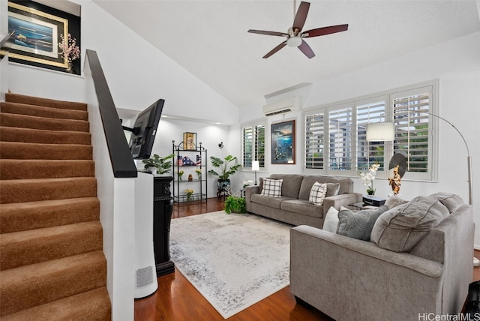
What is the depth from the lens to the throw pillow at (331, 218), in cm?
194.9
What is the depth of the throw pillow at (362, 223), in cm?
166.3
